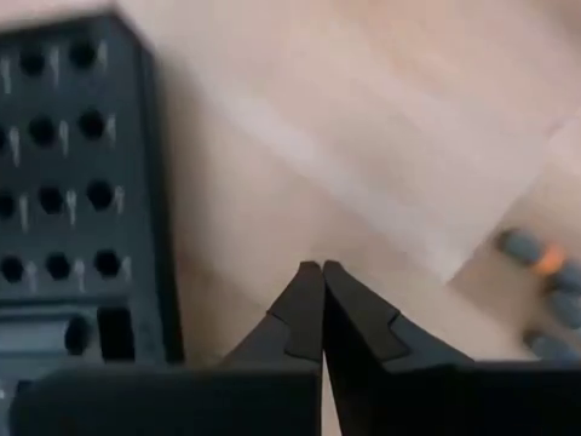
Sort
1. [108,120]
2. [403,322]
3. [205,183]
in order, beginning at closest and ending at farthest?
[403,322] < [108,120] < [205,183]

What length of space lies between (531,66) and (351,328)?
0.087 m

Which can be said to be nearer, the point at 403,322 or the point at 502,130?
the point at 403,322

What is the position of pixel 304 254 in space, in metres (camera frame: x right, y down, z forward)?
(0.004, 0.011, 0.117)

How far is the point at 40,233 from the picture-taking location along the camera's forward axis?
0.341ft

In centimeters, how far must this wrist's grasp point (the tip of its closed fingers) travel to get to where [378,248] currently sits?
1.9

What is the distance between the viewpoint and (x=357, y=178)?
0.372 feet

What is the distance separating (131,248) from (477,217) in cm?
9.4

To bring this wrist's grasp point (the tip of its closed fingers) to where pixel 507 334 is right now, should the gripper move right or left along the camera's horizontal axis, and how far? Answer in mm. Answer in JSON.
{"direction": "right", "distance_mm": 51}

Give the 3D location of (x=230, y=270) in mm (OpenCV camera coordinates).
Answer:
(-18, 16, 120)

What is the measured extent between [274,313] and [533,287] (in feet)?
0.255

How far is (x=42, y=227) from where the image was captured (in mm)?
104

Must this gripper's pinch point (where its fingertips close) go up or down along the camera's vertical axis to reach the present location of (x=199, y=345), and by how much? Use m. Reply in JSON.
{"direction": "down", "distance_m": 0.021}

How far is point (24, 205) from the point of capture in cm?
10.4

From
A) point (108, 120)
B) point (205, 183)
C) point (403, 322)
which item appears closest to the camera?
point (403, 322)

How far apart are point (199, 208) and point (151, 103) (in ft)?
0.109

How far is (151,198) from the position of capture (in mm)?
100

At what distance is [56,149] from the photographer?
0.102 meters

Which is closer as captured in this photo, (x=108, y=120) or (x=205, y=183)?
(x=108, y=120)

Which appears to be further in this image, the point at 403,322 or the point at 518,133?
the point at 518,133

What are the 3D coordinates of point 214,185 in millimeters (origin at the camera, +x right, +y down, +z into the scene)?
(-23, -10, 119)

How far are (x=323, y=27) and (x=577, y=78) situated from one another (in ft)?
0.229

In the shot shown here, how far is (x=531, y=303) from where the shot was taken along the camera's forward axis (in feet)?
0.354

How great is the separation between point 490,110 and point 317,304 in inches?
2.91

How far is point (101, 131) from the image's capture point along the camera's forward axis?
102 millimetres

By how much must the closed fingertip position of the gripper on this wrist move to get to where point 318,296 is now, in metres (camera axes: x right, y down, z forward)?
(-0.004, -0.003, -0.027)

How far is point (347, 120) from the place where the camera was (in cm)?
11.3
